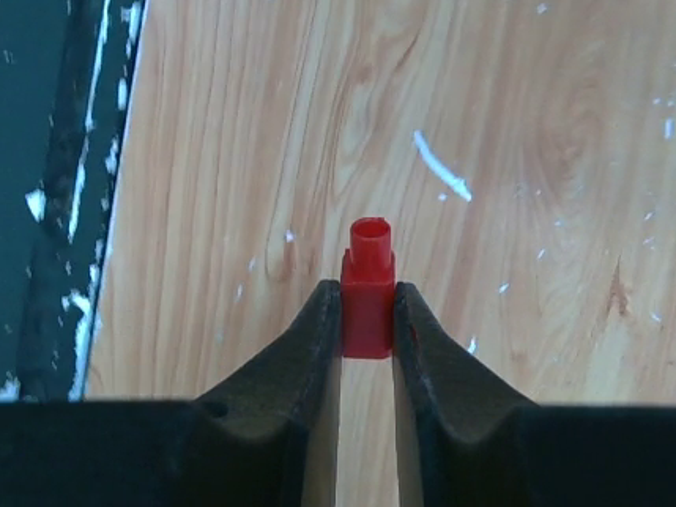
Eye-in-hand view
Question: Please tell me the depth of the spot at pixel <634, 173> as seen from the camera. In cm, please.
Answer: About 24.8 cm

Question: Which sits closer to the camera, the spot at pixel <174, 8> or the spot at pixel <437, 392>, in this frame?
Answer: The spot at pixel <437, 392>

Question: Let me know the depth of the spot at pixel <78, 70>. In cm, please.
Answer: About 18.9 cm

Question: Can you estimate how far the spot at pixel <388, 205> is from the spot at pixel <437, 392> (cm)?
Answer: About 14.4 cm

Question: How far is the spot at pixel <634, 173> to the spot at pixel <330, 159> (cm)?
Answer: About 13.1 cm

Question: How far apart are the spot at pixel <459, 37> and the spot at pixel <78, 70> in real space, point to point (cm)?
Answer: About 12.9 cm

